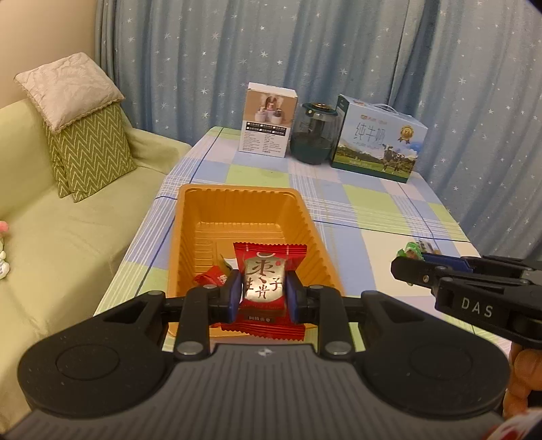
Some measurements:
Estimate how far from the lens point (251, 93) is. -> ~23.8 in
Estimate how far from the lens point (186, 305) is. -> ~3.3 in
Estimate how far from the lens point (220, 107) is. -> ~41.4 in
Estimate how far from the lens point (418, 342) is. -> ~2.2 in
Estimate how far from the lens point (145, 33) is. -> ~37.3 in
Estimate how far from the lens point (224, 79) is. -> ~38.2 in
